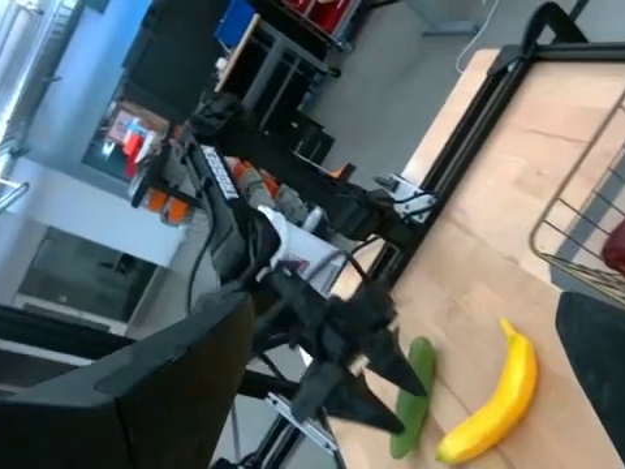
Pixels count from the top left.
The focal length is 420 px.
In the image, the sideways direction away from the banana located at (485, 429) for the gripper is left.
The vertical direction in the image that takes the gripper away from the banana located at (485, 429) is up.
